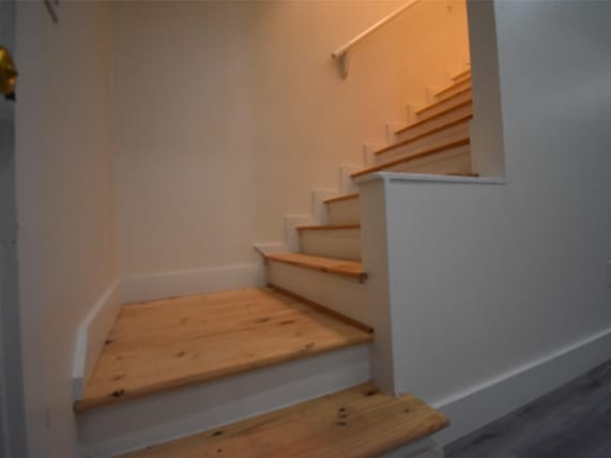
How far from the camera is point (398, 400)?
2.61 feet

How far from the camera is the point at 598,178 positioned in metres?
1.51

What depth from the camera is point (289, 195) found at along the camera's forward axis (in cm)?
184

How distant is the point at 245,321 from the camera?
1.07m

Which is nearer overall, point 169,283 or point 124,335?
point 124,335

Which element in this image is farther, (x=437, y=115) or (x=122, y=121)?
(x=437, y=115)

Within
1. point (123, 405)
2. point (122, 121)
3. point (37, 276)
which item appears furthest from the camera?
point (122, 121)

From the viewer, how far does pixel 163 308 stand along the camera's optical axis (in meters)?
1.26

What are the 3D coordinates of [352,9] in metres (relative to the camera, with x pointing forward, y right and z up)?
(2.15, 0.38, 1.82)

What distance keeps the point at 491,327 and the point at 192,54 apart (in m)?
2.12

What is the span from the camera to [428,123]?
1.97m

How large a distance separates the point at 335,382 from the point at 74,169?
1.02 meters

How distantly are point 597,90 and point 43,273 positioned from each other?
2542mm

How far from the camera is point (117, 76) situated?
1.37 meters

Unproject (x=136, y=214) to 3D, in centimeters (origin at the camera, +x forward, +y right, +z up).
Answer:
(141, -97, 8)

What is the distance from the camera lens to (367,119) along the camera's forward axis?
219 centimetres

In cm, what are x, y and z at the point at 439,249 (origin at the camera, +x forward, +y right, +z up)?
(91, 46, -7)

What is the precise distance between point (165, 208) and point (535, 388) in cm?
200

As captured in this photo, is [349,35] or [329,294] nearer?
[329,294]

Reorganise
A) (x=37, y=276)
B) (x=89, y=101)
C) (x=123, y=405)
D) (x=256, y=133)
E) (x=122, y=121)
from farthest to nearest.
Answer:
(x=256, y=133) → (x=122, y=121) → (x=89, y=101) → (x=123, y=405) → (x=37, y=276)

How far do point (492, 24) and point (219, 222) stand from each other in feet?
5.38

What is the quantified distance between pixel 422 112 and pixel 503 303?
1824mm

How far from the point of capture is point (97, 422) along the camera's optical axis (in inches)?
22.9
